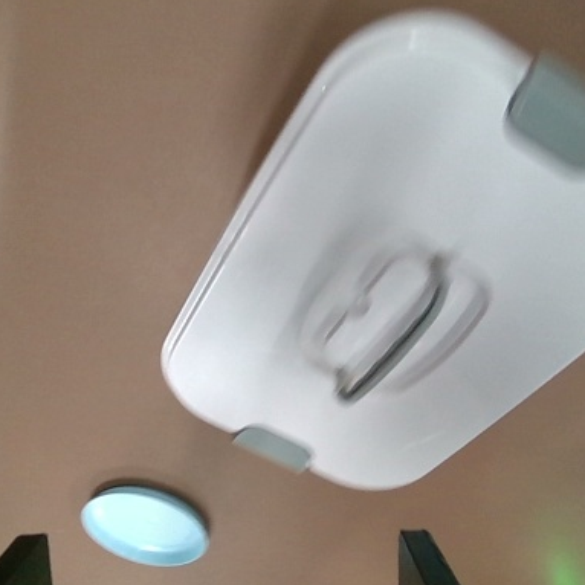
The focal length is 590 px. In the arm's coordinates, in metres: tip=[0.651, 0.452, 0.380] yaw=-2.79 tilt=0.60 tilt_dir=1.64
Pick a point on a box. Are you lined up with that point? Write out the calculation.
Box: at (506, 142)
Going straight down, the gripper lands at: (313, 184)
Error right in the picture ~ 0.098 m
Error up in the picture ~ 0.031 m
Picture right, in the arm's axes = (cos(yaw), sin(yaw)) = (cos(-2.79), sin(-2.79)) = (-0.939, -0.344)
Picture up, in the arm's axes = (-sin(yaw), cos(yaw)) = (0.344, -0.939)
Move = error right * picture right + error up * picture up = 0.098 * (-0.939, -0.344) + 0.031 * (0.344, -0.939) = (-0.081, -0.063) m
Target = tip + move = (0.651, 0.452) + (-0.081, -0.063) = (0.570, 0.389) m
Length of the move = sqrt((-0.081)**2 + (-0.063)**2) = 0.103 m
Lined up (within 0.02 m)? 0.103 >= 0.02, so no
